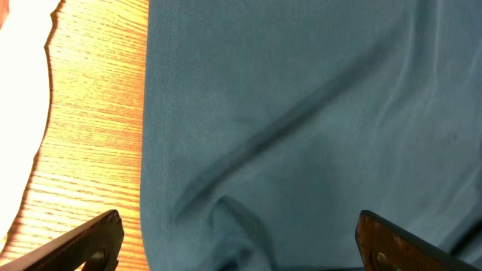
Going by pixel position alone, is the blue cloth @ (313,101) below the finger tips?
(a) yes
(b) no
b
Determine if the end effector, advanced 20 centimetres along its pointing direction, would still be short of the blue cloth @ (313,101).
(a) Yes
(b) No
b
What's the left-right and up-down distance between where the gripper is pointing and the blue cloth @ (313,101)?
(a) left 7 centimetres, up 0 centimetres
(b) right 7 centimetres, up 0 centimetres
b
